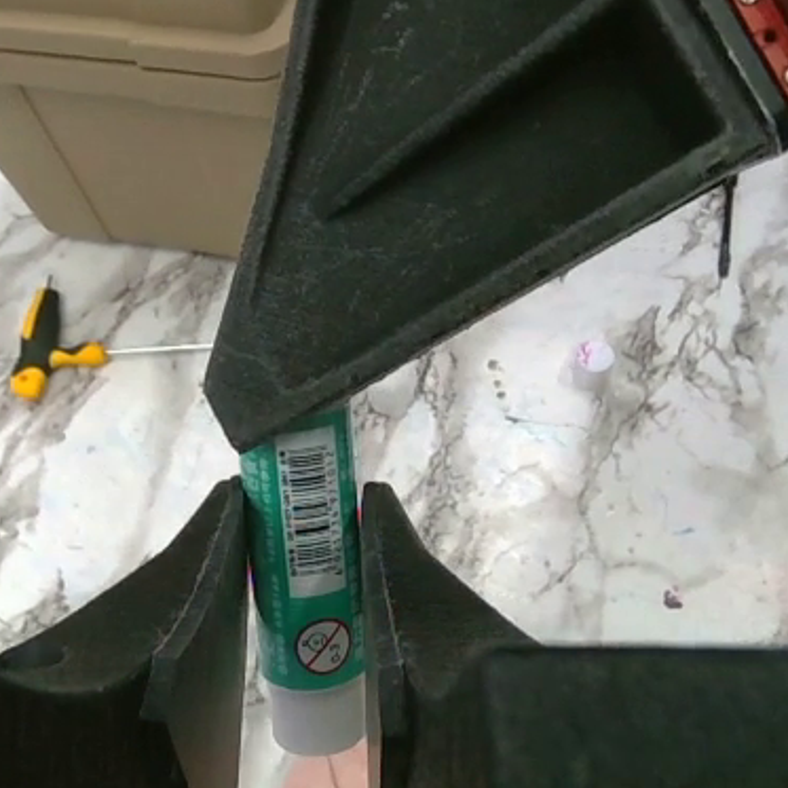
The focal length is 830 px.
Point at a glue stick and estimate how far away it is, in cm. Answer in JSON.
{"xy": [301, 482], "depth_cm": 12.8}
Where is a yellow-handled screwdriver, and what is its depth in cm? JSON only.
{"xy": [41, 358], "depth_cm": 49.7}
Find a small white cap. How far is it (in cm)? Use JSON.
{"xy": [313, 721], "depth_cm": 4.4}
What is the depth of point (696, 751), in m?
0.03
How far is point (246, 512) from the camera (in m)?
0.13
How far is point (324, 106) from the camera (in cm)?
11.3
